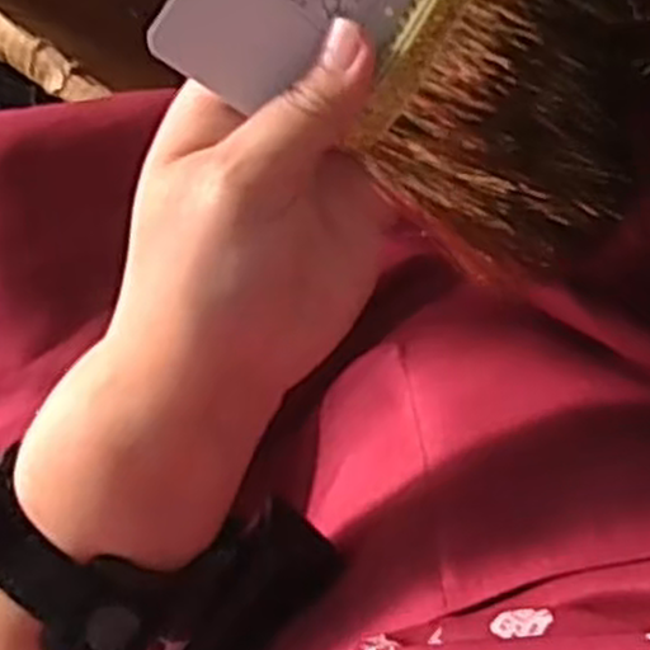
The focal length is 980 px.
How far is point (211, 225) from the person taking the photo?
0.256 meters

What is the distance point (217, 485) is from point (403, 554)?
0.215ft

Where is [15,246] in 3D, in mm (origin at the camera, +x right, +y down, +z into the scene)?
(-143, -38, 483)

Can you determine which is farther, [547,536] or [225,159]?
[547,536]

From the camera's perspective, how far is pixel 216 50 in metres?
0.262

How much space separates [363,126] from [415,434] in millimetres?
141

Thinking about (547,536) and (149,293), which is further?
(547,536)

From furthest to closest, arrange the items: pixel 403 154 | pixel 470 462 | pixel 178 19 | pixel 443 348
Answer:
1. pixel 443 348
2. pixel 470 462
3. pixel 403 154
4. pixel 178 19

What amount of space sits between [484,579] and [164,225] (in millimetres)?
143

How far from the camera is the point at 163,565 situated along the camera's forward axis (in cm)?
30.8

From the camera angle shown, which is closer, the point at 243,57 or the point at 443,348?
the point at 243,57

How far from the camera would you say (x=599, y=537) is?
0.298 m

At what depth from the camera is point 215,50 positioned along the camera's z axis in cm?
26.2

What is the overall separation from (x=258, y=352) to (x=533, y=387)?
0.138 metres

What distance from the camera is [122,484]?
0.289m

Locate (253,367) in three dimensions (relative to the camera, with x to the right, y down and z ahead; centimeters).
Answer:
(-2.0, 1.2, 28.7)

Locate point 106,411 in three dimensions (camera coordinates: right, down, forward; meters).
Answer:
(-0.059, 0.023, 0.285)

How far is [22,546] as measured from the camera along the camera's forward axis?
0.975ft

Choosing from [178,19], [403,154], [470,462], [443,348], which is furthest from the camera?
[443,348]

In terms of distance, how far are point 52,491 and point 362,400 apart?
6.36 inches

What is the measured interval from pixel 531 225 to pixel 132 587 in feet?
0.544

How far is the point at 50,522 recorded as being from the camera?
295 mm

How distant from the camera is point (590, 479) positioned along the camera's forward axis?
1.044 feet
